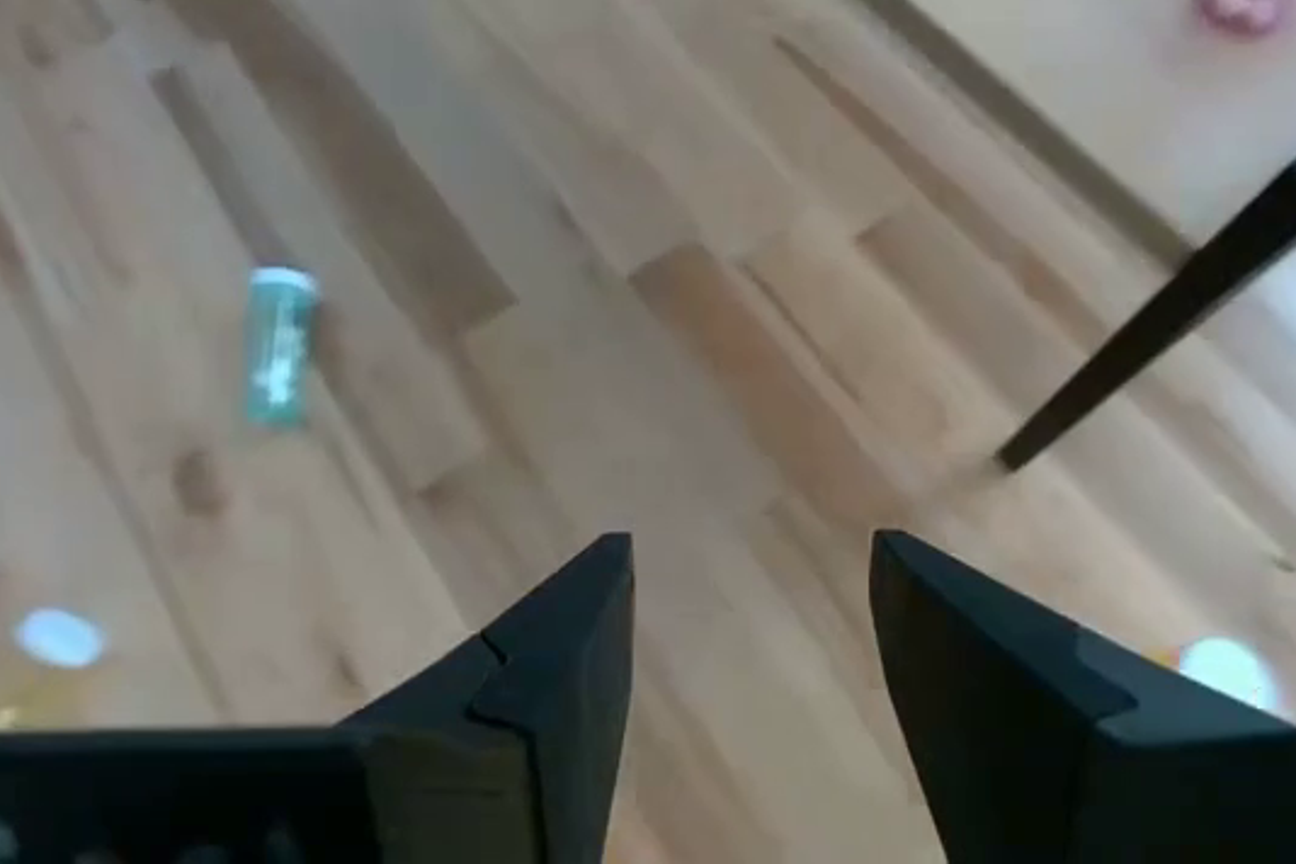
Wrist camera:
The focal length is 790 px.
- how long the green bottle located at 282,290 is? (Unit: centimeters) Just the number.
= 6.7
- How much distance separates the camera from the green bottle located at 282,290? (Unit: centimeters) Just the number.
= 33.0
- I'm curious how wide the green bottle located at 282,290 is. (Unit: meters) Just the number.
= 0.024
